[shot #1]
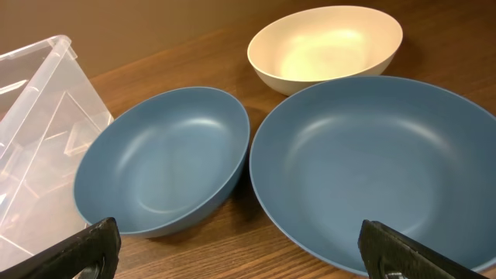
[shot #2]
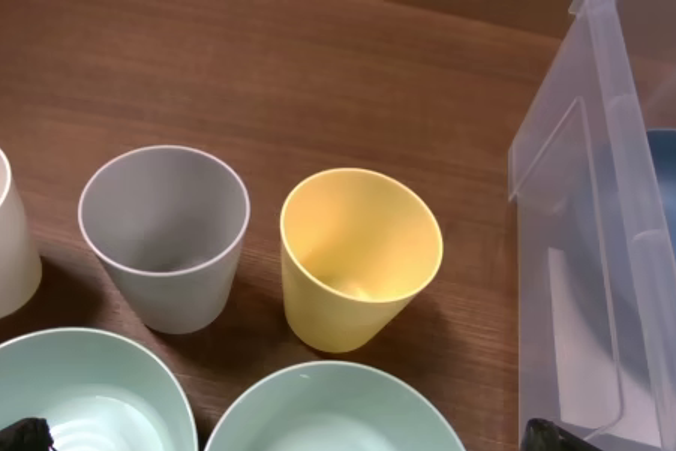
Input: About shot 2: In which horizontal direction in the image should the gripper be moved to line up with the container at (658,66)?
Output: Right
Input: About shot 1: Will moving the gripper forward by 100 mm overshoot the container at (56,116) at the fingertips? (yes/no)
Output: No
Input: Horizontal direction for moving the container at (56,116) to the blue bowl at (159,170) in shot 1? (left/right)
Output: Right
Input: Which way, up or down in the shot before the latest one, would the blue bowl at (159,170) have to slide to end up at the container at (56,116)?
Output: Up
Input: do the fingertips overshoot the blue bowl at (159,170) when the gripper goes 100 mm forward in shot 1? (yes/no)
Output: No
